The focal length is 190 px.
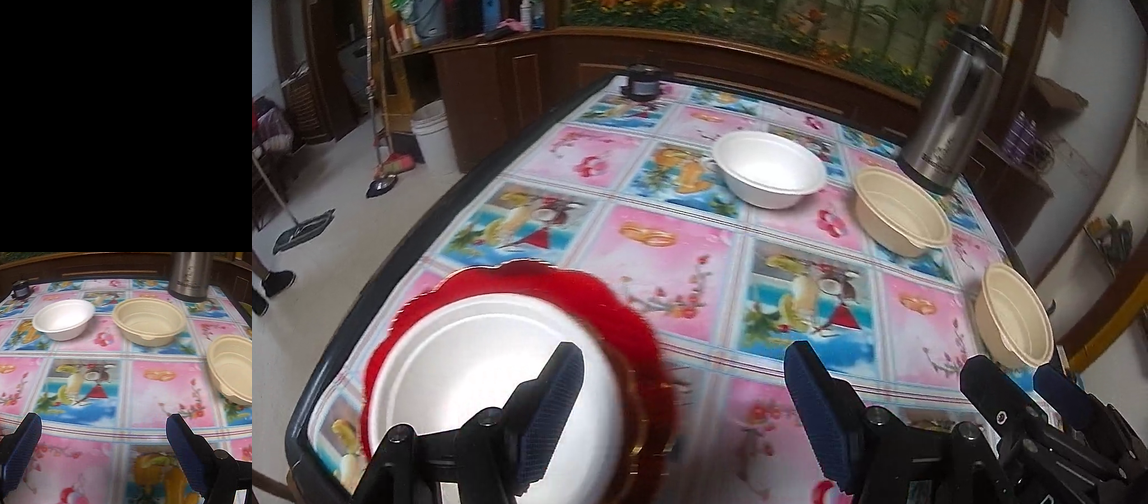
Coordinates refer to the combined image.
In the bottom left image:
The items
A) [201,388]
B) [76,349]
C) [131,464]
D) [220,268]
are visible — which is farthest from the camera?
[220,268]

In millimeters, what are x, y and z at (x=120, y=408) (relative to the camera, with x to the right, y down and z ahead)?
(-7, 44, 273)

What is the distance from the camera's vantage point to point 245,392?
28.8 cm

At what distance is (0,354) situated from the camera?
34.6 cm

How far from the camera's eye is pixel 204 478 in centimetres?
7.0

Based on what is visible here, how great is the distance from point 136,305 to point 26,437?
1.248ft

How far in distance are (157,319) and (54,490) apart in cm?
38.3

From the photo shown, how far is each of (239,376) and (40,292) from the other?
630mm

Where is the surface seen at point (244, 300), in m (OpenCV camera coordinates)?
(0.932, -0.566, 1.181)

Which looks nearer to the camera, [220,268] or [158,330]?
[158,330]

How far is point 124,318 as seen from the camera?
0.401 meters

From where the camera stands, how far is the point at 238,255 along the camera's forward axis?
1.123m

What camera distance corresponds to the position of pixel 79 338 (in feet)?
1.243

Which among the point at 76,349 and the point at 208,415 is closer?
the point at 208,415

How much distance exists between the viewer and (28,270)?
3.638 feet

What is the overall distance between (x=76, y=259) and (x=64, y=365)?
1.115m

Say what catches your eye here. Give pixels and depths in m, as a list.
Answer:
- white foam bowl [63,319]: 0.409 m
- small dark jar [20,290]: 0.507 m

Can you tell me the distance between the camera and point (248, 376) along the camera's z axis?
312 mm
